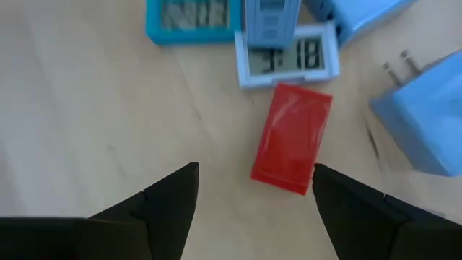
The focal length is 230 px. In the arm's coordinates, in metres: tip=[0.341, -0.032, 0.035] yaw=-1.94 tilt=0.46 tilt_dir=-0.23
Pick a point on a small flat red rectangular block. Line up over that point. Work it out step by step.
Small flat red rectangular block: at (291, 139)
Where the gripper would land: (254, 170)
Offset right in the picture: about 0.022 m
Offset up in the picture: about 0.017 m
Picture right, in the arm's axes = (cos(yaw), sin(yaw)) = (cos(-1.94), sin(-1.94)) = (-0.361, -0.933)
Picture up, in the arm's axes = (-sin(yaw), cos(yaw)) = (0.933, -0.361)
Move = offset right * picture right + offset up * picture up = 0.022 * (-0.361, -0.933) + 0.017 * (0.933, -0.361) = (0.008, -0.027) m
New position = tip + move = (0.341, -0.032) + (0.008, -0.027) = (0.349, -0.059) m
Length of the move = sqrt(0.008^2 + (-0.027)^2) = 0.028 m
Lined up before moving (within 0.02 m)? 0.028 >= 0.02, so no
